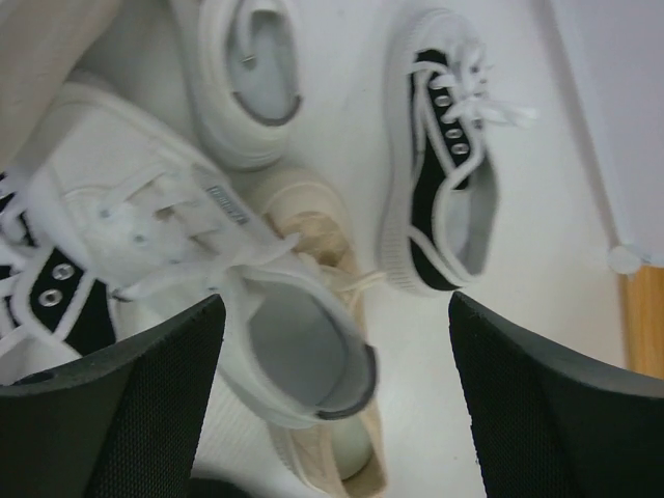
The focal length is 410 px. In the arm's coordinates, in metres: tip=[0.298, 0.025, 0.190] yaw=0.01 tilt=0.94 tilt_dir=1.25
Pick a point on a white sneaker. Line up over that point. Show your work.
White sneaker: at (141, 210)
Spot straight below the gripper: (282, 285)
Offset right in the picture ≈ -0.066 m
Offset up in the picture ≈ 0.038 m
Picture right, in the arm's axes = (cos(yaw), sin(yaw)) = (cos(0.01), sin(0.01)) = (1.000, 0.010)
Picture up, in the arm's axes = (-sin(yaw), cos(yaw)) = (-0.010, 1.000)
Move = offset right × picture right + offset up × picture up = -0.066 × (1.000, 0.010) + 0.038 × (-0.010, 1.000) = (-0.066, 0.037) m
New position = tip + move = (0.298, 0.025) + (-0.066, 0.037) = (0.232, 0.062) m
Distance to move = √((-0.066)² + 0.037²) = 0.076 m
Lined up already (within 0.02 m)? 0.076 ≥ 0.02, so no
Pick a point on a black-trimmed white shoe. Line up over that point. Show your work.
Black-trimmed white shoe: at (443, 194)
Spot straight below the gripper: (282, 285)
Offset right in the picture ≈ 0.129 m
Offset up in the picture ≈ 0.057 m
Picture right, in the arm's axes = (cos(yaw), sin(yaw)) = (cos(0.01), sin(0.01)) = (1.000, 0.010)
Picture up, in the arm's axes = (-sin(yaw), cos(yaw)) = (-0.010, 1.000)
Move = offset right × picture right + offset up × picture up = 0.129 × (1.000, 0.010) + 0.057 × (-0.010, 1.000) = (0.128, 0.058) m
New position = tip + move = (0.298, 0.025) + (0.128, 0.058) = (0.426, 0.083) m
Distance to move = √(0.128² + 0.058²) = 0.141 m
Lined up already (within 0.02 m)? 0.141 ≥ 0.02, so no
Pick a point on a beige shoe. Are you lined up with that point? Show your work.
Beige shoe: at (337, 459)
Spot straight below the gripper: (282, 285)
Offset right in the picture ≈ 0.061 m
Offset up in the picture ≈ -0.137 m
Picture right, in the arm's axes = (cos(yaw), sin(yaw)) = (cos(0.01), sin(0.01)) = (1.000, 0.010)
Picture up, in the arm's axes = (-sin(yaw), cos(yaw)) = (-0.010, 1.000)
Move = offset right × picture right + offset up × picture up = 0.061 × (1.000, 0.010) + (-0.137) × (-0.010, 1.000) = (0.062, -0.136) m
New position = tip + move = (0.298, 0.025) + (0.062, -0.136) = (0.360, -0.111) m
Distance to move = √(0.062² + (-0.136)²) = 0.149 m
Lined up (within 0.02 m)? 0.149 ≥ 0.02, so no
